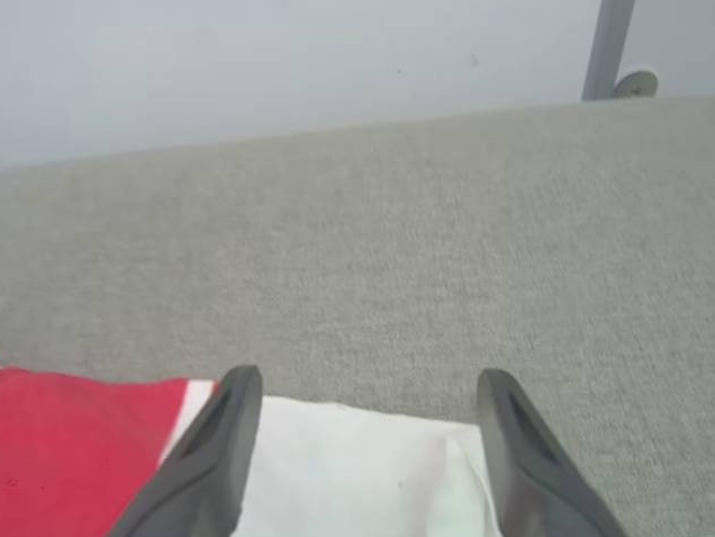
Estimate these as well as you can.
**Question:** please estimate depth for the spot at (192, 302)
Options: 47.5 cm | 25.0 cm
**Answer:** 25.0 cm

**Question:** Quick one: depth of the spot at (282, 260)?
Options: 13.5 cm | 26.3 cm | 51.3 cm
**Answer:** 26.3 cm

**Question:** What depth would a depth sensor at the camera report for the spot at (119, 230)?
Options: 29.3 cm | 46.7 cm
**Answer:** 29.3 cm

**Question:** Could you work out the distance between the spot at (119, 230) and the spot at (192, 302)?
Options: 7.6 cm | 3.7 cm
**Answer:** 7.6 cm

